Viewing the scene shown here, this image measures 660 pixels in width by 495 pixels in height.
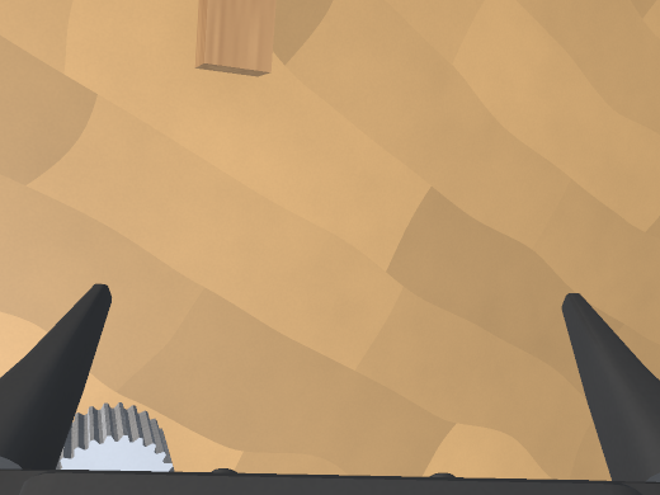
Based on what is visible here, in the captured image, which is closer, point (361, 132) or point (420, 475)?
point (361, 132)

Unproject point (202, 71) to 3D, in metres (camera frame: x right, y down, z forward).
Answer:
(-0.039, -0.054, 0.181)

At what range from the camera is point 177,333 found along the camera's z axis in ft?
0.631

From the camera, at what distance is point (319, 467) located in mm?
222

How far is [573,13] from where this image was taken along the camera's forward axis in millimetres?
230

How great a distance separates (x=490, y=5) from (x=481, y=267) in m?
0.098

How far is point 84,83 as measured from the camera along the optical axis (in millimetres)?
169

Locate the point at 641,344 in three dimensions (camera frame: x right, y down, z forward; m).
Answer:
(0.144, 0.045, 0.277)

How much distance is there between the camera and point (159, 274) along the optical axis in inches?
7.36

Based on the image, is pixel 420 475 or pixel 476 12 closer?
pixel 476 12

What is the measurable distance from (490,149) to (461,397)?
0.099 meters

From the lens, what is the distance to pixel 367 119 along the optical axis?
0.205 m

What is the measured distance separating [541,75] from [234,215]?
0.132 metres

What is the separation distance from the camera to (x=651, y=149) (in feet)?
0.849

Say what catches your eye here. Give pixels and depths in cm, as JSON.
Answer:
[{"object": "block", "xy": [235, 28], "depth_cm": 16.8}]

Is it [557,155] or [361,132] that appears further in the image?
[557,155]

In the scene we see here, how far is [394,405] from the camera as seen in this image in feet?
0.753

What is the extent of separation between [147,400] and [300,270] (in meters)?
0.064
